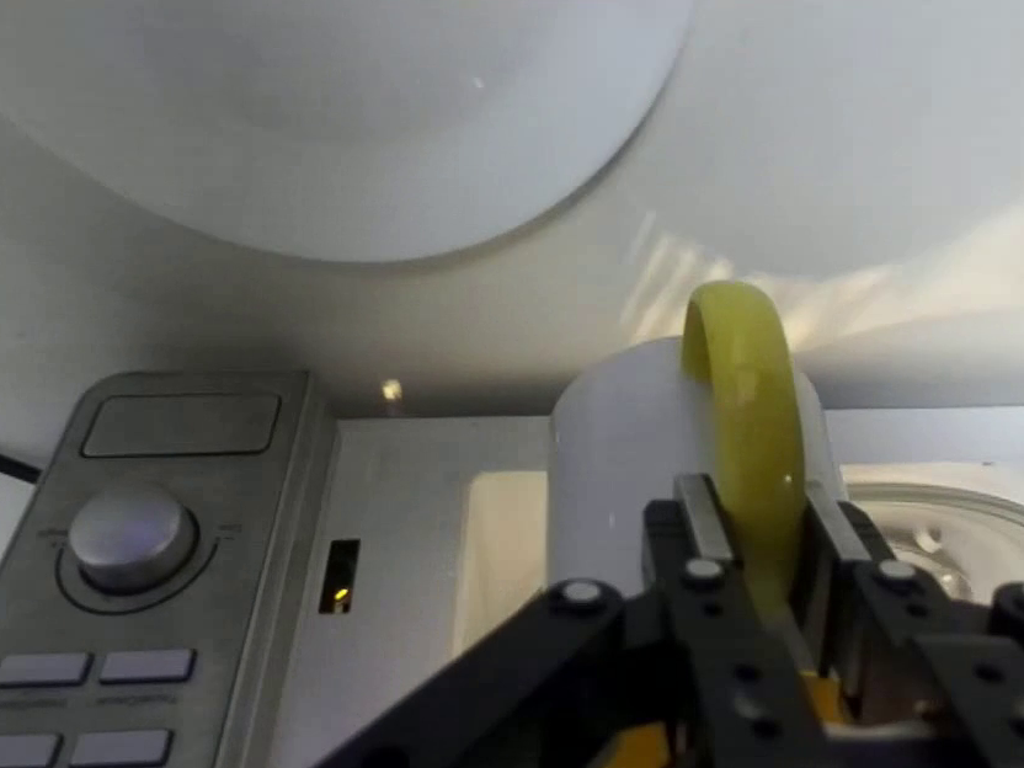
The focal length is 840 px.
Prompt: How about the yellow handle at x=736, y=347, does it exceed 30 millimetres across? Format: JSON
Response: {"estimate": false}

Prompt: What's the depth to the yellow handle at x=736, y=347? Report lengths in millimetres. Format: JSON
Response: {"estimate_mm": 162}

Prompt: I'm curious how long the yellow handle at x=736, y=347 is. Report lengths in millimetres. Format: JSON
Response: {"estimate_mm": 62}

